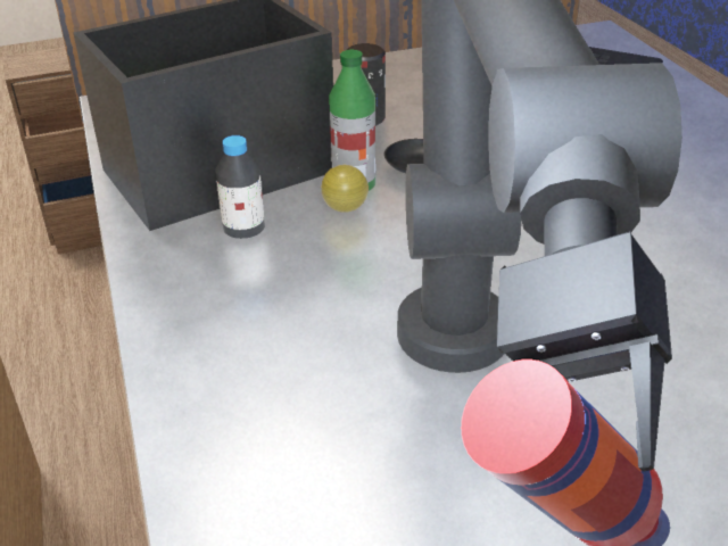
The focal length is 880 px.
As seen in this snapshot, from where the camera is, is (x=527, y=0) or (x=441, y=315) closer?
(x=527, y=0)

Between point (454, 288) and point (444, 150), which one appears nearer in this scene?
point (444, 150)

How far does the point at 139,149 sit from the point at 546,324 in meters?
0.776

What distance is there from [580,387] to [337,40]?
108.9 cm

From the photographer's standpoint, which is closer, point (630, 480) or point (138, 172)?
point (630, 480)

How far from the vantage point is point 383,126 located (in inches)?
57.61

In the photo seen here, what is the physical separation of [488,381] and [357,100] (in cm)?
82.0

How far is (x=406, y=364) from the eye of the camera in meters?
0.999

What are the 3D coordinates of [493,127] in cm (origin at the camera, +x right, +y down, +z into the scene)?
(9.4, -10.6, 64.4)

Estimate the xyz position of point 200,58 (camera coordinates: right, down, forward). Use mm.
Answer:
(-247, -325, 1340)

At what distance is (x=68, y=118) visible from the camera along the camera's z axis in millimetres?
2642

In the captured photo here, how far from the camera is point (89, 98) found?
1.278 m

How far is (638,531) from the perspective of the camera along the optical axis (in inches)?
18.57

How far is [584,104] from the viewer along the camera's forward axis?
57.0 centimetres

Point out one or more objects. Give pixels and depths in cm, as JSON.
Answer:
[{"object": "bottle", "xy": [353, 117], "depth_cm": 122.1}, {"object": "ball", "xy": [345, 188], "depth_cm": 121.0}]

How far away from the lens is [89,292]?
2.601 meters

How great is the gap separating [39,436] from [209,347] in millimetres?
1312

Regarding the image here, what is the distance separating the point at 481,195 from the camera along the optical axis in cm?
88.3
